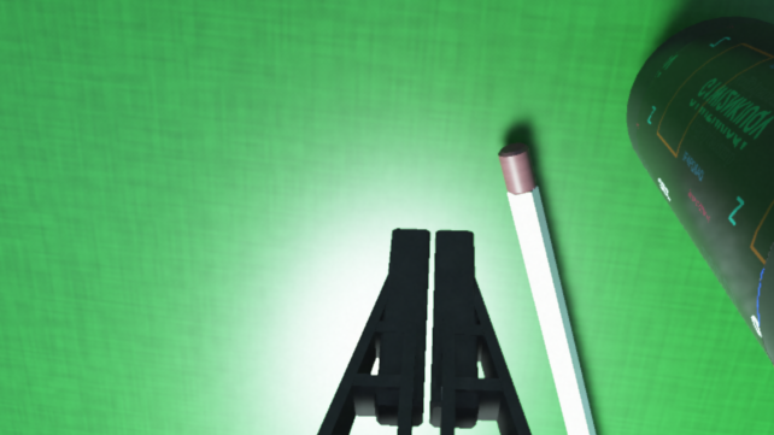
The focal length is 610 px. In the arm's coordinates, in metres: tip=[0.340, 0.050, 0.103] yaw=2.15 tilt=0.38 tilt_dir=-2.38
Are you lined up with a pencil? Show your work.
Pencil: pixel (547, 293)
Spot straight below the gripper: (458, 103)
Offset right in the picture ≈ 0.033 m
Offset up in the picture ≈ -0.061 m
Picture right, in the arm's axes = (cos(yaw), sin(yaw)) = (cos(2.15), sin(2.15)) = (-0.547, 0.837)
Picture up, in the arm's axes = (-sin(yaw), cos(yaw)) = (-0.837, -0.547)
Move = offset right × picture right + offset up × picture up = 0.033 × (-0.547, 0.837) + (-0.061) × (-0.837, -0.547) = (0.033, 0.061) m
Target = tip + move = (0.340, 0.050) + (0.033, 0.061) = (0.373, 0.111) m
Distance to move = √(0.033² + 0.061²) = 0.069 m
Lined up (within 0.02 m)? 0.069 ≥ 0.02, so no
